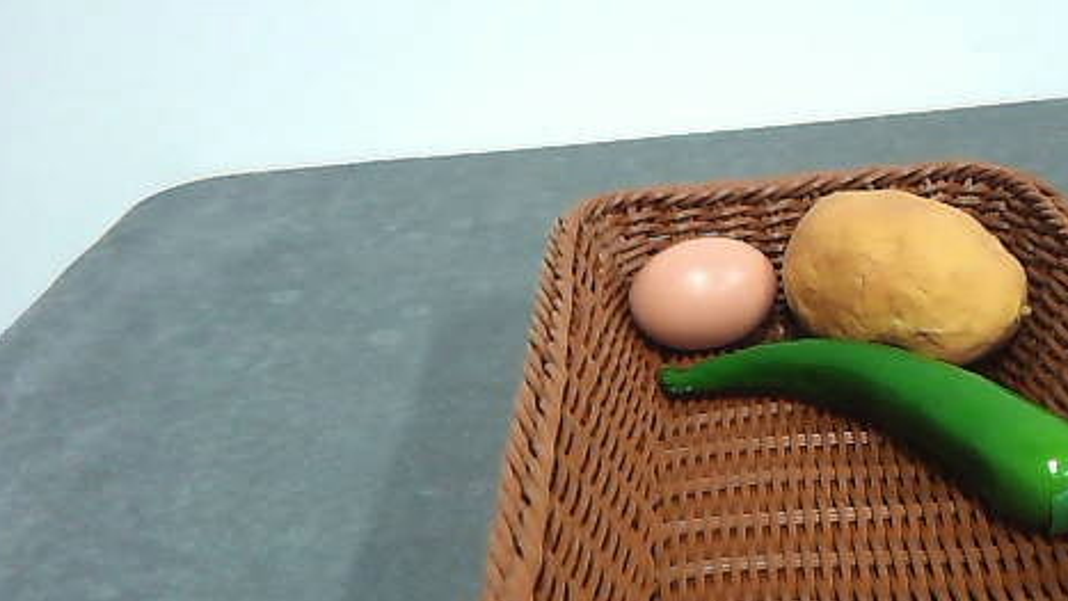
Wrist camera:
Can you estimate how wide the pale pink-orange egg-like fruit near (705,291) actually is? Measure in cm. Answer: Approximately 5.7 cm.
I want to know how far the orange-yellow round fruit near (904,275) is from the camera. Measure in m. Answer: I'd estimate 0.361 m.
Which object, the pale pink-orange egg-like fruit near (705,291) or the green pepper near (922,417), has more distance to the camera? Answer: The pale pink-orange egg-like fruit is further away.
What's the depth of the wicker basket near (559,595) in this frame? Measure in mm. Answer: Roughly 240 mm.
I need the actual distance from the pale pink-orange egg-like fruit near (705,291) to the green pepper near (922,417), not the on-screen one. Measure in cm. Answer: 10.9 cm
